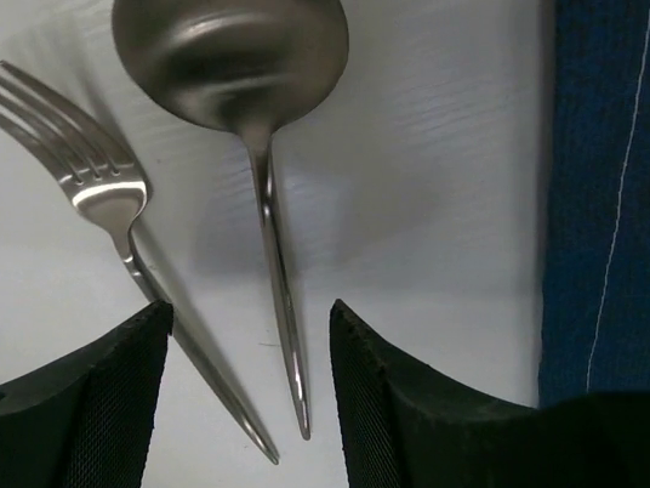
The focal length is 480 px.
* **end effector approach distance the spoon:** 17 millimeters
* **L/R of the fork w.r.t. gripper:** left
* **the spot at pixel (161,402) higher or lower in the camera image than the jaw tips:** lower
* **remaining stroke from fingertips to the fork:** 22 millimeters
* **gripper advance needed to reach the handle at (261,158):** 19 millimeters
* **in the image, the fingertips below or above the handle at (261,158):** below
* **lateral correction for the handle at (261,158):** right by 5 millimeters
